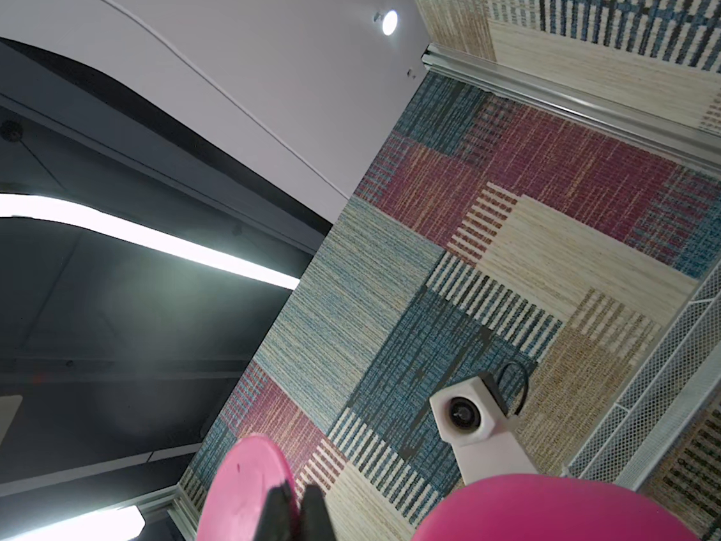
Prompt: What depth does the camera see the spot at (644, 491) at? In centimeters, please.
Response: About 67.2 cm.

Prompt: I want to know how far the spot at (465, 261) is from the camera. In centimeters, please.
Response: About 79.6 cm.

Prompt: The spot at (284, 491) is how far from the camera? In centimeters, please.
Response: About 8.6 cm.

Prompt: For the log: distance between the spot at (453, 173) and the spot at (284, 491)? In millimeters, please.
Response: About 794 mm.

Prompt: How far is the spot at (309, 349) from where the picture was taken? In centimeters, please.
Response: About 86.5 cm.

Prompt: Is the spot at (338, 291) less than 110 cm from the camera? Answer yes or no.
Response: Yes.

